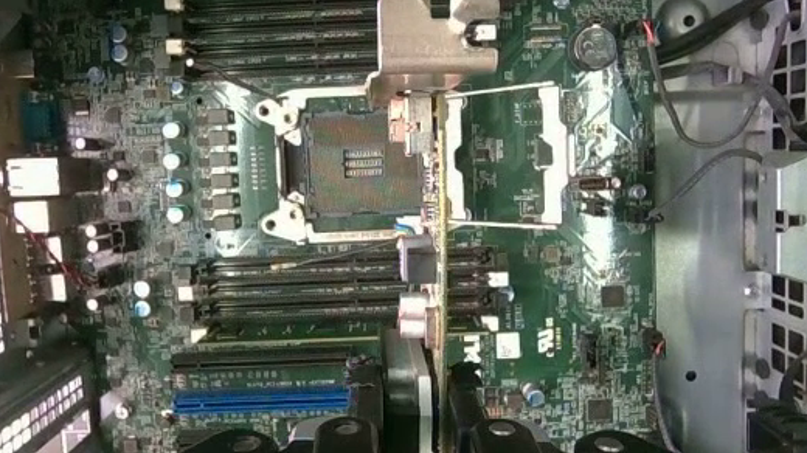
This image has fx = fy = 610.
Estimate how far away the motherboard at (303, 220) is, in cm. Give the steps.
Physical size ≈ 29.0 cm
Endpoints: (58, 236), (651, 199)
Size in the image = √((651 - 58)² + (236 - 199)²) = 594 px
Depth = focal length · physical size / size in the image = 610 · 29.0 / 594 = 29.8 cm
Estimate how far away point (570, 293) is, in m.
0.305
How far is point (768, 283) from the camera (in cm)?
31.3
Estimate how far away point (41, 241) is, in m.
0.282
